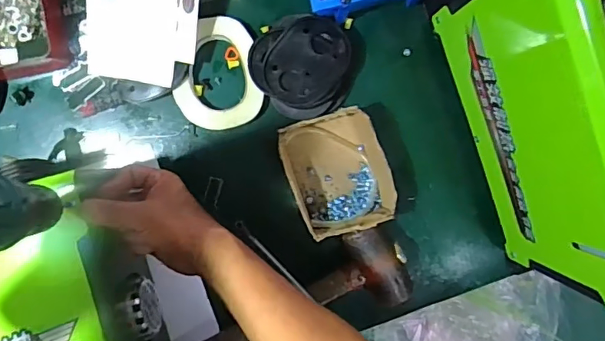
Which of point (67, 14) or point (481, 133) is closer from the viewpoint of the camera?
point (481, 133)

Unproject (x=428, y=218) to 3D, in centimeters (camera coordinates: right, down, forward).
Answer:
(15.4, 5.8, 59.5)

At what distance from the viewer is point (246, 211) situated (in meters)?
0.597

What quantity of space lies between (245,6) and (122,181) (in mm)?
254

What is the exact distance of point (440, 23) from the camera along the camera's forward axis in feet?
1.785

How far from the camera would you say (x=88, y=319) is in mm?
456

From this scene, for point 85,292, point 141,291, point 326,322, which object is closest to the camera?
point 326,322

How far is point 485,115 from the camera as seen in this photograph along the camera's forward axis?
0.508 m

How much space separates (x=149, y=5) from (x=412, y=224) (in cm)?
39.7

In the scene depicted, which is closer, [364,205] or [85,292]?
[85,292]

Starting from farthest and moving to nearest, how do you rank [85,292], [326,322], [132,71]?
1. [132,71]
2. [85,292]
3. [326,322]

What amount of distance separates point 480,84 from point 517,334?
2.660ft

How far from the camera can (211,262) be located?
460 millimetres

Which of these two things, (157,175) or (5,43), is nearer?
(157,175)

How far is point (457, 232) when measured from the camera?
23.76 inches

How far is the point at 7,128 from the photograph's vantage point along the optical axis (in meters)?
0.592

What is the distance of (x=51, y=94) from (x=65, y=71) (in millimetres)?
36

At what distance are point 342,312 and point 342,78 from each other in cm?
28.0

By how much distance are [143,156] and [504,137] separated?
40.6cm

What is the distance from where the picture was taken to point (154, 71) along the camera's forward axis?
1.866ft

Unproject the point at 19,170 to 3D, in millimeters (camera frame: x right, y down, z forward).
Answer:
(-282, 0, 488)

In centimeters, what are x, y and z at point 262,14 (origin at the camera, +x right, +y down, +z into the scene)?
(-4.8, -18.7, 59.0)

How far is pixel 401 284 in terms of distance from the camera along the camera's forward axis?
1.846 ft
